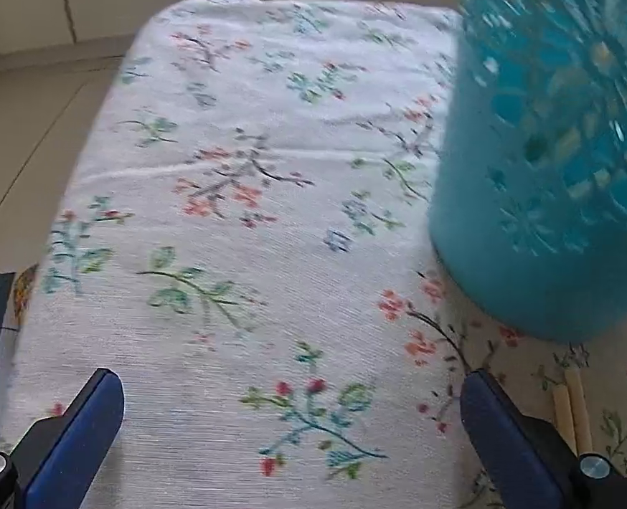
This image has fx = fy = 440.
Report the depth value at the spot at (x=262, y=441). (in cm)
11.8 cm.

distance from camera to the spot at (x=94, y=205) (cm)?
16.5 cm.

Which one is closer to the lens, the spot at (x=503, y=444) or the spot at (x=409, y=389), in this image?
The spot at (x=503, y=444).

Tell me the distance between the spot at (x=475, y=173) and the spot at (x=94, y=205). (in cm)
14.4 cm.

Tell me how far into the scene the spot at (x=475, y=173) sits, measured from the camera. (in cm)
12.5 cm.

